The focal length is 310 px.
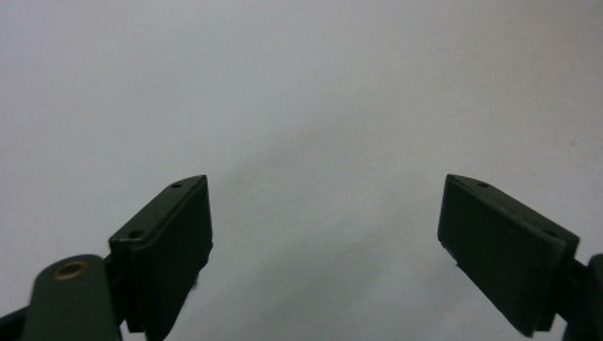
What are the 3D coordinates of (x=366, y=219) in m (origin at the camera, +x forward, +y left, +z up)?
(0.155, -0.032, -0.024)

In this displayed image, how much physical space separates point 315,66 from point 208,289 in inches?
5.72

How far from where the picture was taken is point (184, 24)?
9.52 inches

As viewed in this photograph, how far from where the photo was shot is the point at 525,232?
7.0 cm

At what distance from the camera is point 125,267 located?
0.067m

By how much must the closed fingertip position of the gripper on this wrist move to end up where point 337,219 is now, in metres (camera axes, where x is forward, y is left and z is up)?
(0.041, -0.008, -0.017)

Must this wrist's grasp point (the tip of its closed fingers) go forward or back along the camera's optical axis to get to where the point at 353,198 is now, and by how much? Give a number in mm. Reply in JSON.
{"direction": "forward", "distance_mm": 44}

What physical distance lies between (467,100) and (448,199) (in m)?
0.100

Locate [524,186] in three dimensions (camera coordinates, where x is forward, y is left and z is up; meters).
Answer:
(0.147, -0.107, -0.008)

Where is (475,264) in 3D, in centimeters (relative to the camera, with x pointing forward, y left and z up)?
(8.7, -4.9, -2.7)

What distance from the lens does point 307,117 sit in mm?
182

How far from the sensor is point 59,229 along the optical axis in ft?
0.567

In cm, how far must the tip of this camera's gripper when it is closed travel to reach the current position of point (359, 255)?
5.1

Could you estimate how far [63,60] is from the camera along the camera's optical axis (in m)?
0.239

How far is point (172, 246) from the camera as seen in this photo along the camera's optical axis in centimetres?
7.6

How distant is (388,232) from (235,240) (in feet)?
0.256

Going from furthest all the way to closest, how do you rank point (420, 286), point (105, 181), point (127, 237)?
1. point (105, 181)
2. point (420, 286)
3. point (127, 237)

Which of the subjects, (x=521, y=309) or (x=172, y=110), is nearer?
(x=521, y=309)

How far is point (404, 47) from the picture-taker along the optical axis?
0.195m

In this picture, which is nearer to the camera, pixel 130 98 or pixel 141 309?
pixel 141 309

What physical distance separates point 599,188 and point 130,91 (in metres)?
0.274

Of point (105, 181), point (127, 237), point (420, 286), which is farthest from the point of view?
point (105, 181)

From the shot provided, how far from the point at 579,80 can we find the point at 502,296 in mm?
155

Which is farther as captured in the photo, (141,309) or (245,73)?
(245,73)

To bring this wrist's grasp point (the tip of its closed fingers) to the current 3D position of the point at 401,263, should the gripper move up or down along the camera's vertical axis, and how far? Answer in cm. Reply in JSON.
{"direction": "down", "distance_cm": 3.6}

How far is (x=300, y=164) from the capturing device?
0.171m

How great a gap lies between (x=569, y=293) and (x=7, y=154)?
0.285 metres
